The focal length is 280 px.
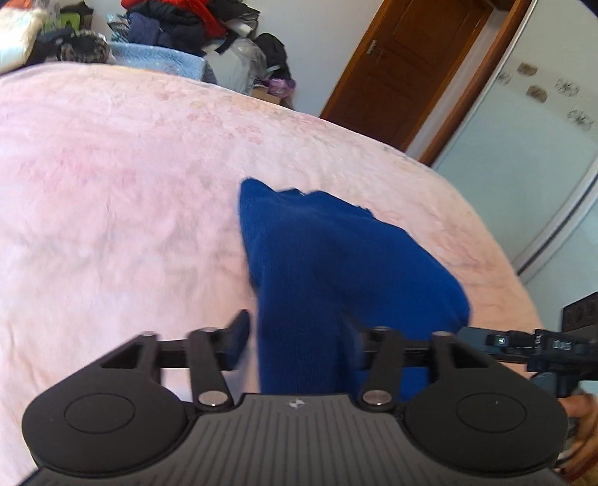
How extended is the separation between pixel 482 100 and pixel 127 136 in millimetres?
1486

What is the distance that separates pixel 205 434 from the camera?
0.05m

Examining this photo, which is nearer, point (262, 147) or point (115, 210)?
point (115, 210)

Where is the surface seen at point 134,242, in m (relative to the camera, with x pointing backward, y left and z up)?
(-0.196, 0.128, 0.004)

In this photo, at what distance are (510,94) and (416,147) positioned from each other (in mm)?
1566

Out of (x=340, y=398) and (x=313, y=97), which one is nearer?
(x=340, y=398)

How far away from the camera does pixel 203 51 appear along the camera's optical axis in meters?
1.30

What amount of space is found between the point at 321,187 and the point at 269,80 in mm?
1731

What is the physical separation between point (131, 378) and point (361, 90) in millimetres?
2498

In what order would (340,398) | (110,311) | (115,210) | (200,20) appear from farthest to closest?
1. (200,20)
2. (115,210)
3. (110,311)
4. (340,398)

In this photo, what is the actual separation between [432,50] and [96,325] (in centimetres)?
271.7

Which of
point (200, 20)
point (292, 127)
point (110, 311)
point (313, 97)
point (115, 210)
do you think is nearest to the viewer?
point (110, 311)

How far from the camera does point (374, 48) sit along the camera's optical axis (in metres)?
1.78

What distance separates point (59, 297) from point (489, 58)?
67.19 inches

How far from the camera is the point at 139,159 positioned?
10.23 inches

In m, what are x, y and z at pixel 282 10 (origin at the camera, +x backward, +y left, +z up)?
(-1.549, 0.102, 1.797)

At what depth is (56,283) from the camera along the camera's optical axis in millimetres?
141

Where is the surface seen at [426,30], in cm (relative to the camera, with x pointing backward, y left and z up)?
(-161.7, -109.6, 182.4)

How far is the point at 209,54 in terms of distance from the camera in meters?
1.34

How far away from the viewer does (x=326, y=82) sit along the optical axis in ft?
6.69

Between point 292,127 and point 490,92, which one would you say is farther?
point 490,92

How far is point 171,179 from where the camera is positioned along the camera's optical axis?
0.26 meters

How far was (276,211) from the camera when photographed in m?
0.23
